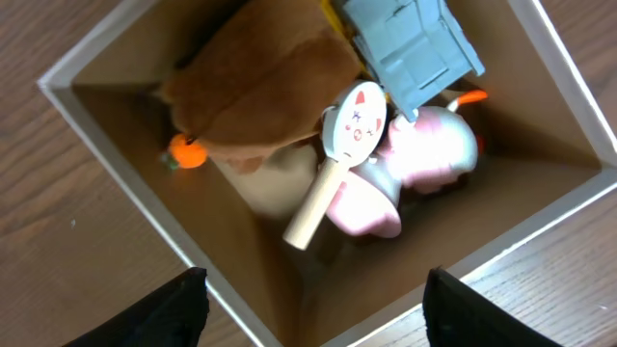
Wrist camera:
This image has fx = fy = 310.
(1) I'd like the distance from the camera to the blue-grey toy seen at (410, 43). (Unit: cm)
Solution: 15.7 centimeters
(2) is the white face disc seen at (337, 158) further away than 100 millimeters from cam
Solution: Yes
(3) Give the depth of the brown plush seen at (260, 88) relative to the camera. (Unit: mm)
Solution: 152 millimeters
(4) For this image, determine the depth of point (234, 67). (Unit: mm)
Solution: 154 millimeters
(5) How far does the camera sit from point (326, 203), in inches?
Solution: 7.0 inches
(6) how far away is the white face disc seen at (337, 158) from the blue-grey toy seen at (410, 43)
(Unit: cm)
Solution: 6.9 centimeters
